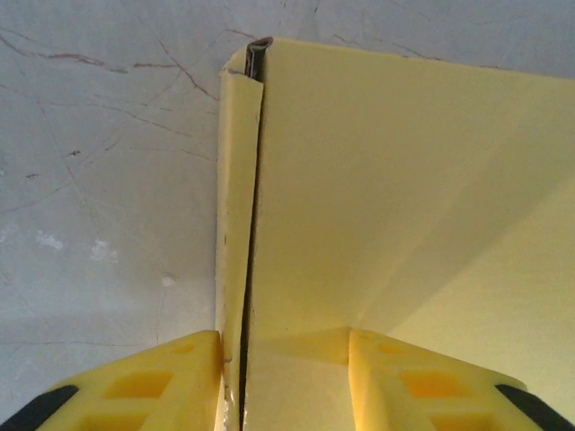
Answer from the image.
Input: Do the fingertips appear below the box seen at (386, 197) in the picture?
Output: yes
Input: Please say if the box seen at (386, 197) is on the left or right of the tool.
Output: right
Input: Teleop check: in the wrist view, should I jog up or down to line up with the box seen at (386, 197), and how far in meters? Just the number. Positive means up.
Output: +0.035
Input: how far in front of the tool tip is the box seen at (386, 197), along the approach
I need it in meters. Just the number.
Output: 0.020
